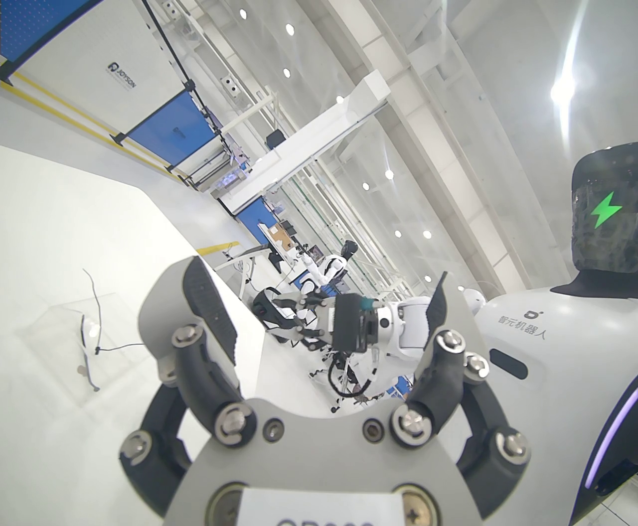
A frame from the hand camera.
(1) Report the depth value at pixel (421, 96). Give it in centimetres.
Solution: 345 cm
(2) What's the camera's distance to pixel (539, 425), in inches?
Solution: 11 in
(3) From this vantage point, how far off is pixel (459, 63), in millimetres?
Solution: 2706 mm
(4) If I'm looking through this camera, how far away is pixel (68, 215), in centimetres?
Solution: 36 cm
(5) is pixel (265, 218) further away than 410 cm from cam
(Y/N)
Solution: Y
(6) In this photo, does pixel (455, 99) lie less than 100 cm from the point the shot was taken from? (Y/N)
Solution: N
